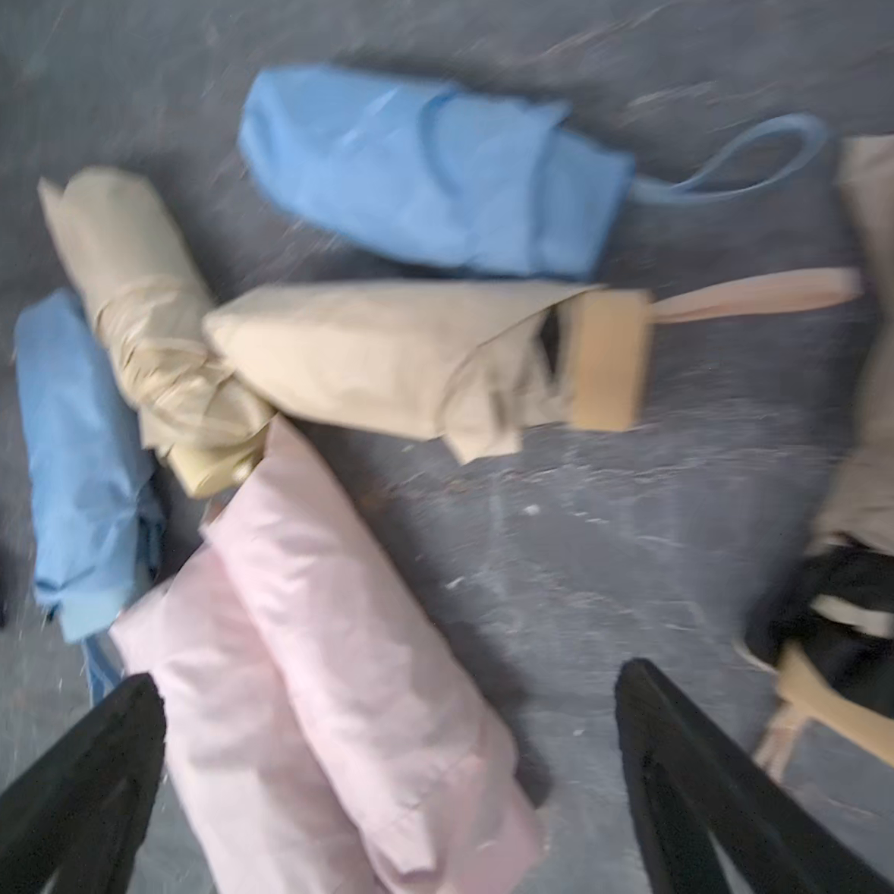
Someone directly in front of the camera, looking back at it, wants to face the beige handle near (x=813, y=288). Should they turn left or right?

left

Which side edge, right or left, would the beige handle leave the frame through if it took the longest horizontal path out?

left

